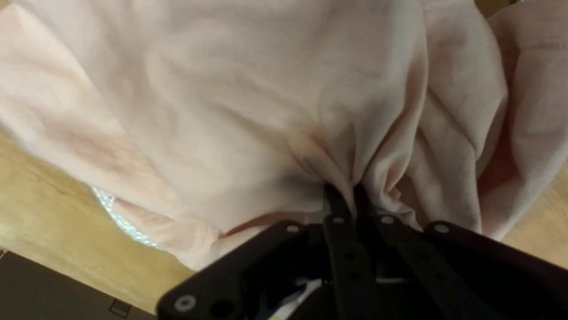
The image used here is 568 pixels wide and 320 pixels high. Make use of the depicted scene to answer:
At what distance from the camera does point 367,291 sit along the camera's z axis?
0.08 meters

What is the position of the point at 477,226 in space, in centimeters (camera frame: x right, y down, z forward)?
(9.3, 3.1, 15.8)

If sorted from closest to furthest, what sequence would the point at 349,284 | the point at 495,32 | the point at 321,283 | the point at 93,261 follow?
1. the point at 349,284
2. the point at 321,283
3. the point at 495,32
4. the point at 93,261

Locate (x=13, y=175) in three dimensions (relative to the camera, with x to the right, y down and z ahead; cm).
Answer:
(-17.1, 0.9, 20.4)

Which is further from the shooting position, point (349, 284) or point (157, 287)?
point (157, 287)

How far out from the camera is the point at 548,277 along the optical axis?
9.4cm

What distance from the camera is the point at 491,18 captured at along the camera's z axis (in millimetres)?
154

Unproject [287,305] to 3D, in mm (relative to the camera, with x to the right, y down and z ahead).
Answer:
(1, 51, 116)

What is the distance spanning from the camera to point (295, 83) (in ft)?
0.48

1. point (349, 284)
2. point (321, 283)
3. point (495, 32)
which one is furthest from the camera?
point (495, 32)

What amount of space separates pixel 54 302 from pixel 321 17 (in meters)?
0.69

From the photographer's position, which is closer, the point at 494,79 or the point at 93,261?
the point at 494,79

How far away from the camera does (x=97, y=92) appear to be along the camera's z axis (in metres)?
0.15

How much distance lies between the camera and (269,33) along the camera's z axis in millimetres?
140

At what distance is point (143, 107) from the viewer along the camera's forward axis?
0.517ft

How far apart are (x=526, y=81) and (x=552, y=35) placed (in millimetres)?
19

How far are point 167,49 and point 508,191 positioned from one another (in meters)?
0.17

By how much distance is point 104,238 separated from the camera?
23.0 cm

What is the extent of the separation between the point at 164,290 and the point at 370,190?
0.633ft

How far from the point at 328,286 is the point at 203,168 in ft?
0.31

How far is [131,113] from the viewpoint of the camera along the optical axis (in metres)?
0.16

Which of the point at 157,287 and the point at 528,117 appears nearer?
the point at 528,117

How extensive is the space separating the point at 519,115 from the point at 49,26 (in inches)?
8.19
